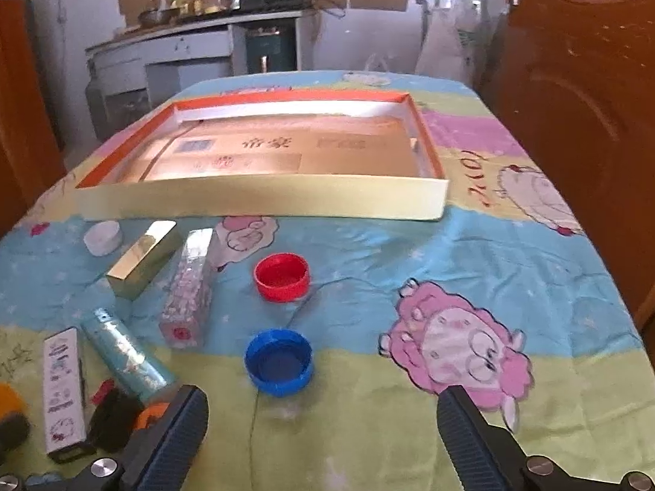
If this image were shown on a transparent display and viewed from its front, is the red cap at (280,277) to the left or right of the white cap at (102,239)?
right
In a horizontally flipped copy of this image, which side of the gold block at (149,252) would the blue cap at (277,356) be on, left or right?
left
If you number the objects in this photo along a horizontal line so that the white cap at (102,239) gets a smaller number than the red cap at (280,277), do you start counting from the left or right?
left
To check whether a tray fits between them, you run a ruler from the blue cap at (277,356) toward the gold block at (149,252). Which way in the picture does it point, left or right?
left
